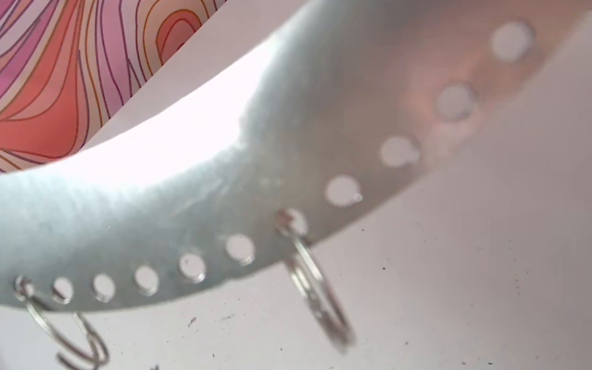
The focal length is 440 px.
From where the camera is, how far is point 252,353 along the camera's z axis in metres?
0.398

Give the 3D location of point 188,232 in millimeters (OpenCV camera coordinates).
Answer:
(-17, 7, 67)

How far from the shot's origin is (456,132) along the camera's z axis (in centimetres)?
6.4

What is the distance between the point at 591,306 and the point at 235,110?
393 millimetres

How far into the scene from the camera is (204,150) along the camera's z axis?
0.210ft

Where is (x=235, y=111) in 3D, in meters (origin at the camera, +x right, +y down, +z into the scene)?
(-0.009, -0.010, 0.063)

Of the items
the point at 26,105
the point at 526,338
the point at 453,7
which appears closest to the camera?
the point at 453,7

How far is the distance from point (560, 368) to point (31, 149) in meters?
0.623

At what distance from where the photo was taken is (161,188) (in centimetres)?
6.5

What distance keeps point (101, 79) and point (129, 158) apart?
663mm

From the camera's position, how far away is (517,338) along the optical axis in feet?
1.254

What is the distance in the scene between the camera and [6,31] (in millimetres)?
507

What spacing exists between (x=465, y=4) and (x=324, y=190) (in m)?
0.026

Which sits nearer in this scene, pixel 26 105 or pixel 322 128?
pixel 322 128

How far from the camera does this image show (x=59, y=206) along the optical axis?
0.066 meters

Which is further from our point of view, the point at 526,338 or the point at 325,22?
the point at 526,338

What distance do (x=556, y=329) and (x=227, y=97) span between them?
38.1cm

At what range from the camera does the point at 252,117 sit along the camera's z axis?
0.063 meters

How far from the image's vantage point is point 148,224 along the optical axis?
6.6 centimetres

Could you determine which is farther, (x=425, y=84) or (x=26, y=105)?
(x=26, y=105)

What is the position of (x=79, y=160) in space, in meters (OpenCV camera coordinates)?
(-0.034, -0.004, 0.064)

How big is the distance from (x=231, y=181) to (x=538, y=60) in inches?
1.48

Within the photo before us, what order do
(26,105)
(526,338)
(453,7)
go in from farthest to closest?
(26,105)
(526,338)
(453,7)
